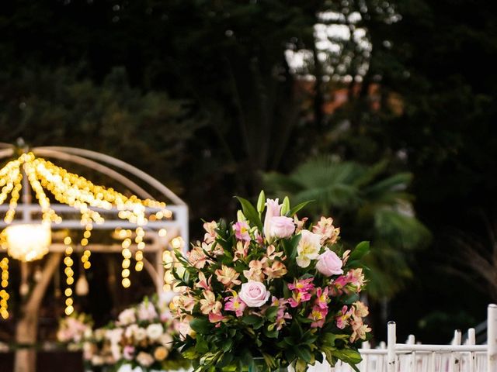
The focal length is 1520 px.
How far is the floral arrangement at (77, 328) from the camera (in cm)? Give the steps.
Opposite edges: (74, 312), (74, 349)
Physical size ~ 25.2 cm
Size in the image = 349 - 312 = 37 px
Distance from the camera = focal length * physical size / size in the image = 1520 * 25.2 / 37 = 1035.2 cm
